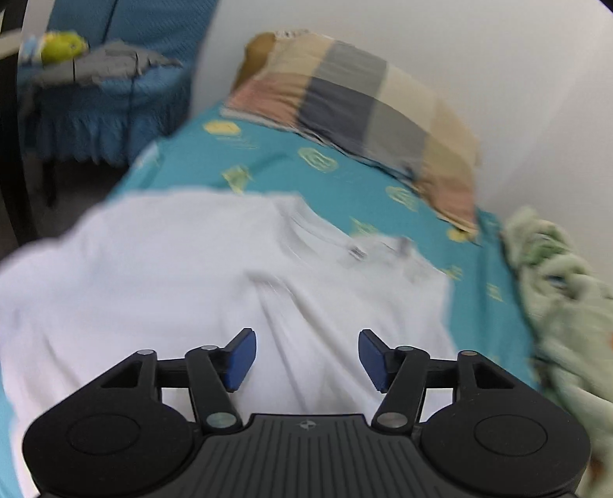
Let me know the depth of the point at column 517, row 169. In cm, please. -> 97.0 centimeters.
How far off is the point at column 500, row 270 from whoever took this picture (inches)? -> 22.2 inches.
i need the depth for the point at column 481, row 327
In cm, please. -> 39.4 centimeters.
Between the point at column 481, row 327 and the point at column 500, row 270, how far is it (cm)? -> 24.8 centimeters.
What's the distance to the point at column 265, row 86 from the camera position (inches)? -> 23.8 inches.
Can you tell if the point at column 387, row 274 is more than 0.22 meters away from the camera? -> Yes.
